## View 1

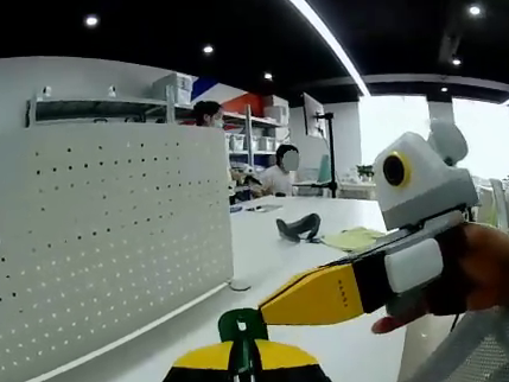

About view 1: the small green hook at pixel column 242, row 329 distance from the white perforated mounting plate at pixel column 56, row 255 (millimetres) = 312
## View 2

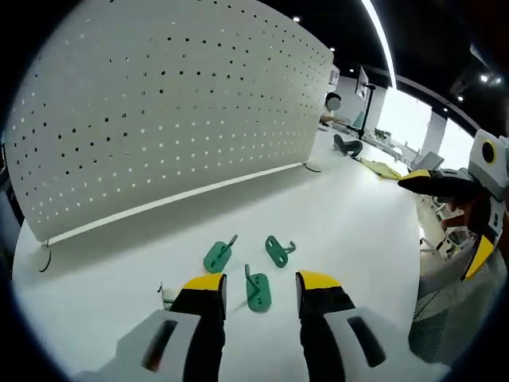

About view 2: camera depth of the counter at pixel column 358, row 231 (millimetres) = 273
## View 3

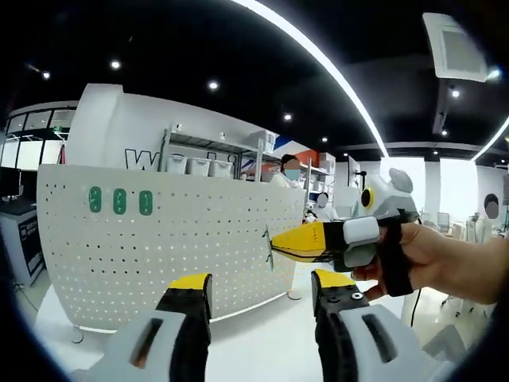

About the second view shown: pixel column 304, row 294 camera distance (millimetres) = 71
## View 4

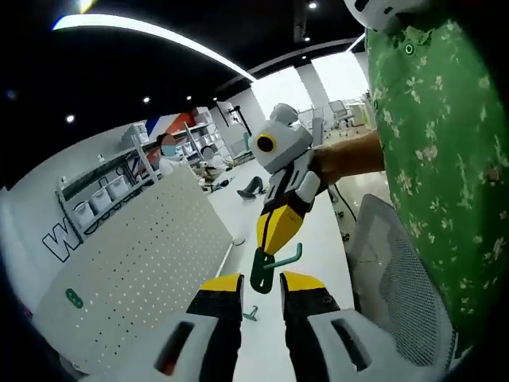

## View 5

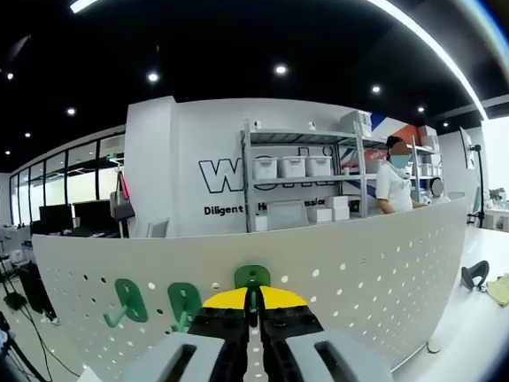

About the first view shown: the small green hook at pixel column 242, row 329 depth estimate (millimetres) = 107
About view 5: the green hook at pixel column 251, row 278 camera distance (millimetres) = 116
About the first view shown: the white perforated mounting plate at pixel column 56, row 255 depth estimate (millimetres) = 261
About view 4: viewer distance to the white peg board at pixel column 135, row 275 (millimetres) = 277
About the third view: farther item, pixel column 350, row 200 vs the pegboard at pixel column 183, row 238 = pixel column 350, row 200
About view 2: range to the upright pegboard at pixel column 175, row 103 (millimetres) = 183
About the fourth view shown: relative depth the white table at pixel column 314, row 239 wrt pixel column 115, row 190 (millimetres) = -1099
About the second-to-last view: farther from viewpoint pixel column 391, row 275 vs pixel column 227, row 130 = pixel column 227, row 130
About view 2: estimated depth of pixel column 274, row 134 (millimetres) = 348
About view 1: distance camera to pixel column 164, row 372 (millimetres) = 276
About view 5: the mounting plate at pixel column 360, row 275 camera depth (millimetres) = 138
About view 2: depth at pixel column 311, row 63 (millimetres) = 294
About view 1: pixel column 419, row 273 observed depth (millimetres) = 96
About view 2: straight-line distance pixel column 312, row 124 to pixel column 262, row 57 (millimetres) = 255
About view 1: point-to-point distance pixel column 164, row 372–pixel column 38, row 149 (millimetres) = 367
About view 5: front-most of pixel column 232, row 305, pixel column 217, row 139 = pixel column 232, row 305
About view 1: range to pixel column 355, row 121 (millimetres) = 5395
